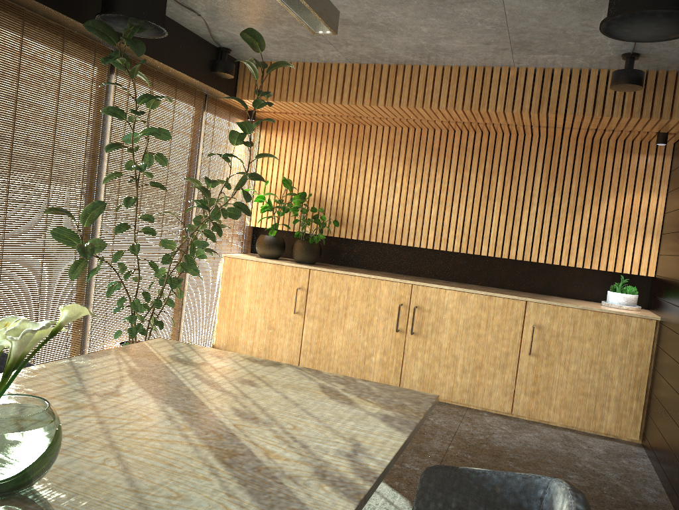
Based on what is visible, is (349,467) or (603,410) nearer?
(349,467)

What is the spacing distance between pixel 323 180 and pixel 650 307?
4.03m

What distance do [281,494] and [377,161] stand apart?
581 cm

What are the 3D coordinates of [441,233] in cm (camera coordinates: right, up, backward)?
(122, 26, -705)

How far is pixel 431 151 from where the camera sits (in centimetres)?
707

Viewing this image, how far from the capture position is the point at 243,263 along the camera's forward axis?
285 inches

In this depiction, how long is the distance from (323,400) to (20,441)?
153cm

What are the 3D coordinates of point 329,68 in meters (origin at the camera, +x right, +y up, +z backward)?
(-0.11, 1.99, -6.28)

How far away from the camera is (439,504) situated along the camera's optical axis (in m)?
2.42

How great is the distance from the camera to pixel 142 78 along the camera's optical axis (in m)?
5.31

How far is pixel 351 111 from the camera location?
6.61 meters

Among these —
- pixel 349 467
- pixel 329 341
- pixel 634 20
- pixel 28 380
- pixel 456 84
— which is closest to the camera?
pixel 349 467

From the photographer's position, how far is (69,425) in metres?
2.17

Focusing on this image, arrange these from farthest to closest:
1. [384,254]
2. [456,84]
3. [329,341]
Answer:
[384,254], [329,341], [456,84]

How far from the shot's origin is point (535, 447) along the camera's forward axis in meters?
5.32

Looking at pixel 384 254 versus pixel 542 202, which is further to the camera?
pixel 384 254

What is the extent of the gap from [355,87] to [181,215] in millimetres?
2316

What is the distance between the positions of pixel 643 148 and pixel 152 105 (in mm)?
5039

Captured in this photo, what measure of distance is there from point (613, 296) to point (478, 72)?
2731mm

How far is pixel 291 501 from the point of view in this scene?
5.88ft

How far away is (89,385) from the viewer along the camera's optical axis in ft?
8.73

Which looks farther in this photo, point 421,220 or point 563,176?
point 421,220

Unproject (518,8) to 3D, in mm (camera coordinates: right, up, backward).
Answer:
(1303, 1785, -4271)
